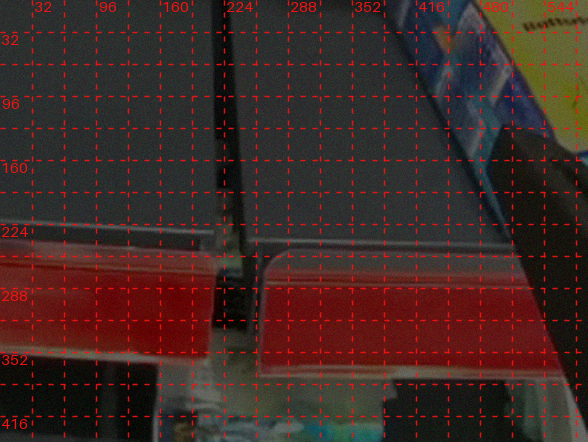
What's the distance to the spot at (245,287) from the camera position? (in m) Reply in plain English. I'd estimate 0.265 metres.
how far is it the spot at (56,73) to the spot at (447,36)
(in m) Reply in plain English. Best guess: 0.150 metres.
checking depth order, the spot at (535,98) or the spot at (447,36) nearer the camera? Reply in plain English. The spot at (535,98) is closer to the camera.
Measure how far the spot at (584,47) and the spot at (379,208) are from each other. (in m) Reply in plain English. I get 0.083 metres.
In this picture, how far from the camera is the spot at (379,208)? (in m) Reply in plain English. About 0.277 metres.
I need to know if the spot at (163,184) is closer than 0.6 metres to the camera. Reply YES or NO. YES
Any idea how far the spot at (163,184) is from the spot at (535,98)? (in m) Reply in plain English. Close to 0.122 metres.
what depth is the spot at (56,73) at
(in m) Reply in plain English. Approximately 0.289 metres.
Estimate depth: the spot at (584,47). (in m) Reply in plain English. 0.267 metres from the camera.
